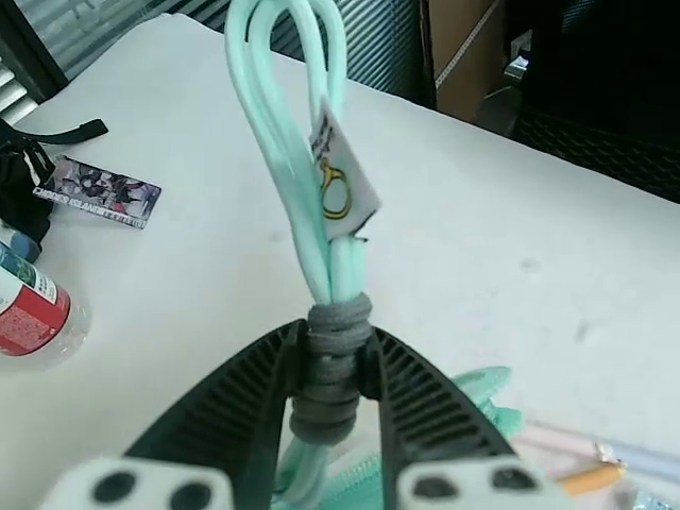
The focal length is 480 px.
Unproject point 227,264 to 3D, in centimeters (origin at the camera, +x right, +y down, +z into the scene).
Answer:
(-10.7, 0.8, 41.8)

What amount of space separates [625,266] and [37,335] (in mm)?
454

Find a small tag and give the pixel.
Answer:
(342,181)

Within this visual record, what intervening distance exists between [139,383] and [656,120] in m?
0.56

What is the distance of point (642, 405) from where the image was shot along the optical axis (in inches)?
13.02

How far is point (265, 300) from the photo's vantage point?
1.305ft

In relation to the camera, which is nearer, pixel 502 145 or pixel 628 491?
pixel 628 491

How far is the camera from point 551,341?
1.176 feet

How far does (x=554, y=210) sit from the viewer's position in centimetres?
41.3

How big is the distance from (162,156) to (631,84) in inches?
19.40

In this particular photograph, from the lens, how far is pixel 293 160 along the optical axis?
0.14 metres

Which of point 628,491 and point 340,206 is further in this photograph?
point 628,491

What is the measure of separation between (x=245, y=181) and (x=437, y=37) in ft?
2.58

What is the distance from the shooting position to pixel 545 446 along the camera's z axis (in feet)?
1.06

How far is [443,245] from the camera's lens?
1.335 feet

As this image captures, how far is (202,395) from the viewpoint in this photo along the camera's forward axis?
0.10m

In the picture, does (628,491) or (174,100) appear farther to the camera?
(174,100)

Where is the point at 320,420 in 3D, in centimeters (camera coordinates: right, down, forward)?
(-0.8, 4.6, 13.3)
